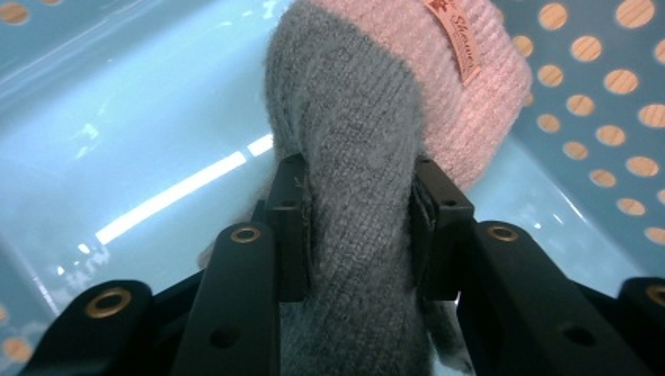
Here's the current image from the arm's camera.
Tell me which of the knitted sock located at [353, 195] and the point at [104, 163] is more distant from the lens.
The point at [104, 163] is the more distant one.
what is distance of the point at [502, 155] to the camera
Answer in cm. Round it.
Close to 16 centimeters.
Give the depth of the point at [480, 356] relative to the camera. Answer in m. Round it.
Close to 0.07 meters.
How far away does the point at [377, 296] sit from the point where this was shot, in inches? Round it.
About 3 inches from the camera.
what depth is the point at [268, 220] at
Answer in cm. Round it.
Looks like 8 centimeters.
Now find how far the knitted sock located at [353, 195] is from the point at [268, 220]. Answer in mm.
~21 millimeters
